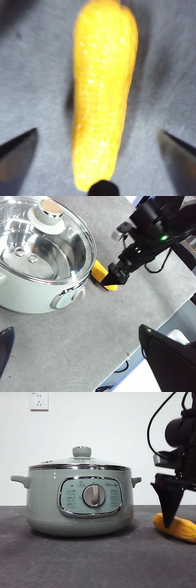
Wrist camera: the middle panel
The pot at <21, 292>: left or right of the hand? Left
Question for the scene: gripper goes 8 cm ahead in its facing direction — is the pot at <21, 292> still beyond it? Yes
